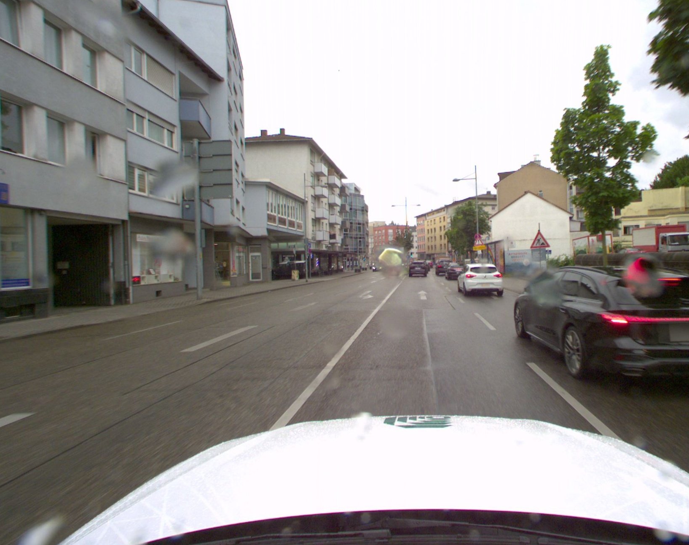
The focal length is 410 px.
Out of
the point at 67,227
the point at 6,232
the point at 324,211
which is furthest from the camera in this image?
the point at 324,211

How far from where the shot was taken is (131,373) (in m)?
6.56

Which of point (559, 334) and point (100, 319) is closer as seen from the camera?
point (559, 334)

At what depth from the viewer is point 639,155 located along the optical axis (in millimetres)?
9996

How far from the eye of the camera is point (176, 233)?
23420mm

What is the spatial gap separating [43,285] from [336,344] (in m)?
12.6

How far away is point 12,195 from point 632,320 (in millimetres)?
17061

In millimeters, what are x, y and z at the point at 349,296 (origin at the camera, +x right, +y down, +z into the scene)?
(363, 1052, 18599)

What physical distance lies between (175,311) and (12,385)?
11.2 metres

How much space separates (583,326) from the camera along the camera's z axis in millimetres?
4535

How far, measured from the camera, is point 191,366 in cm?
672

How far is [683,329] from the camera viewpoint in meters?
3.85

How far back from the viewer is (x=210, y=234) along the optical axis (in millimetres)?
27218

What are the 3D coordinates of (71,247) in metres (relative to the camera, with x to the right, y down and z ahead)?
(-11.35, -1.08, 19.66)

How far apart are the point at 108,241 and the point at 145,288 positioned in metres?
2.70

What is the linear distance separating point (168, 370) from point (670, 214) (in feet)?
218

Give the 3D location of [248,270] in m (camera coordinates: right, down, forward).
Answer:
(-7.99, -0.22, 37.62)

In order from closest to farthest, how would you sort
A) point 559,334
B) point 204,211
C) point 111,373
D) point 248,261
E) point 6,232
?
point 559,334
point 111,373
point 6,232
point 204,211
point 248,261

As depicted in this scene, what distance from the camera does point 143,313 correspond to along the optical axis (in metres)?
17.3

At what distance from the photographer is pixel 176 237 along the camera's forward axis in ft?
77.1

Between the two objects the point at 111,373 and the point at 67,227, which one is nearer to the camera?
the point at 111,373

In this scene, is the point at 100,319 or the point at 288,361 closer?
the point at 288,361

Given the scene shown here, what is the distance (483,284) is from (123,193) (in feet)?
52.0
